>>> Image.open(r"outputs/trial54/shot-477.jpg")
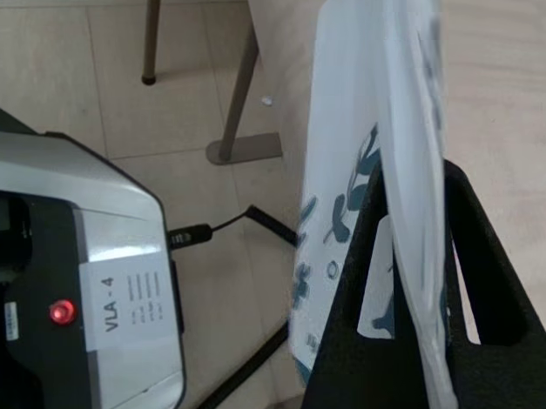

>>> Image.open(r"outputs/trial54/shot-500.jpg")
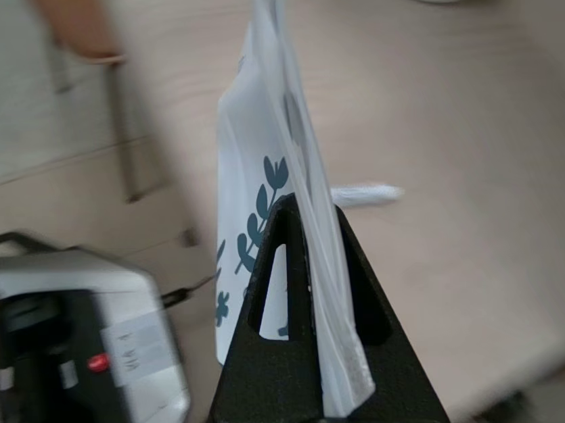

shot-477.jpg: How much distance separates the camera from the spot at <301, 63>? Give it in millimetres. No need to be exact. approximately 264 millimetres
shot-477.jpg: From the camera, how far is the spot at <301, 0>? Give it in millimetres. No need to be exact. approximately 265 millimetres
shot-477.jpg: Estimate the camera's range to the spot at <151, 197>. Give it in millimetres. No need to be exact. approximately 745 millimetres
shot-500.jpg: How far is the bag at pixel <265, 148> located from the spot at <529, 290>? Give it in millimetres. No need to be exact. approximately 260 millimetres
